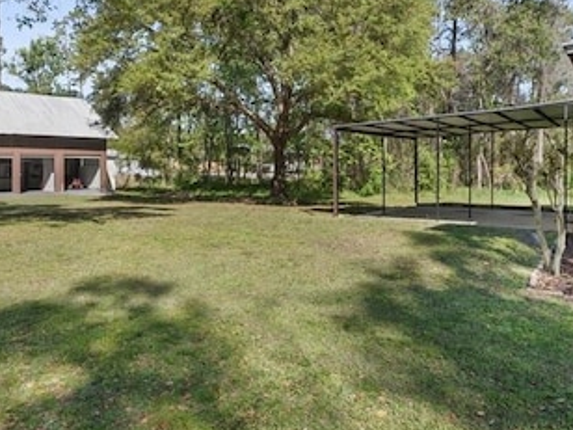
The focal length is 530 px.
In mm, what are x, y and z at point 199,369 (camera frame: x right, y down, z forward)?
(-630, 1108, 4079)

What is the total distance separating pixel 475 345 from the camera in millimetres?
4453

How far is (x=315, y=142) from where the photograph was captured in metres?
22.6

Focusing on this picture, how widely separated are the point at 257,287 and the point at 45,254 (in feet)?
13.8

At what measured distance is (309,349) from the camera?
176 inches

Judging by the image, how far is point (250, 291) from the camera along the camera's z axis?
627 centimetres

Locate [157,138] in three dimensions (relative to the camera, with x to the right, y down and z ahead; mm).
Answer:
(-6081, -3679, 24982)

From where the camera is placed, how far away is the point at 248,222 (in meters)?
13.0

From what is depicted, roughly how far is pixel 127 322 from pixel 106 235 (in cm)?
596

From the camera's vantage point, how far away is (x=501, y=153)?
27.4 meters

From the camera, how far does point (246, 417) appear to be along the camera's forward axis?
3.35 meters

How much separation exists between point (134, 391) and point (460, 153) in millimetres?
26169

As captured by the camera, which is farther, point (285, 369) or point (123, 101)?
point (123, 101)

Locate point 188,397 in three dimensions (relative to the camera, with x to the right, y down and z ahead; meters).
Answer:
(-0.63, 1.16, 3.63)

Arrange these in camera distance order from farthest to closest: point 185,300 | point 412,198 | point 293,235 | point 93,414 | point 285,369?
point 412,198 > point 293,235 > point 185,300 > point 285,369 > point 93,414

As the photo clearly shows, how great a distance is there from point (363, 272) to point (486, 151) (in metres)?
22.9

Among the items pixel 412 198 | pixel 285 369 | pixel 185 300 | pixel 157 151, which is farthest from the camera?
pixel 157 151

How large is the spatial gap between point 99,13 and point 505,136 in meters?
21.2

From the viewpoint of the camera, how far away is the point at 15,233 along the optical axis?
11.0 m

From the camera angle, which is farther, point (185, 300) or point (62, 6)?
point (62, 6)

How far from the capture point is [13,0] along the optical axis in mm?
11775

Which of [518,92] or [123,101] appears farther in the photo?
[518,92]

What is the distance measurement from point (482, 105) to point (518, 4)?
5.77 metres
